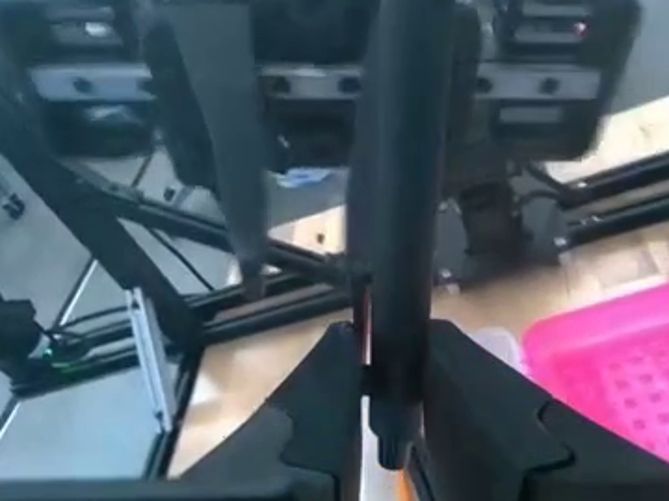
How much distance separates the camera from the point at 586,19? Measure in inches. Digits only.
7.0
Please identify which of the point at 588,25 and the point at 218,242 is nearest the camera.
point at 588,25
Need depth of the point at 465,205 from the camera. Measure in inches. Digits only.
21.0
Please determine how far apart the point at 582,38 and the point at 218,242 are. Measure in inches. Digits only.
17.3
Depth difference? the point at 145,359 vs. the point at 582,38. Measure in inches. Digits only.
17.1
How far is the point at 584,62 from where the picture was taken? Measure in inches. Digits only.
7.3
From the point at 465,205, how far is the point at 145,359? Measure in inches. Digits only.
14.0
